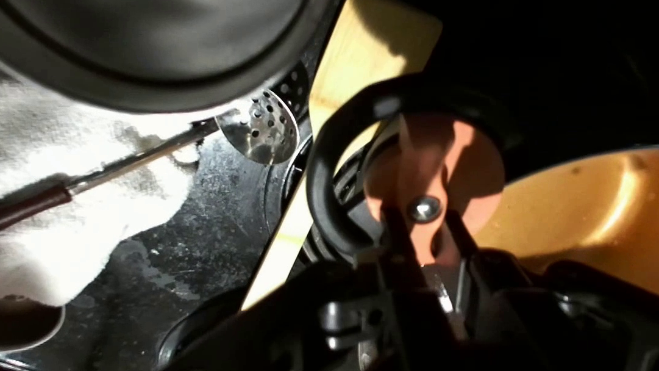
Question: Tell me the distance between the camera and the wooden spatula at x=352, y=60.
A. 263 mm
B. 505 mm
Answer: A

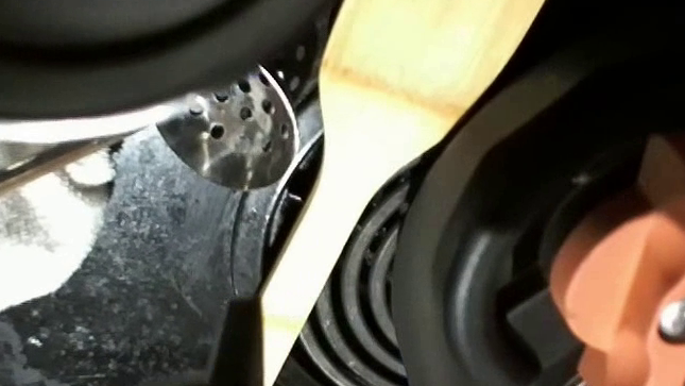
Question: Tell me the distance between the camera and the wooden spatula at x=382, y=89.
A. 789 mm
B. 266 mm
C. 382 mm
D. 549 mm
Answer: B

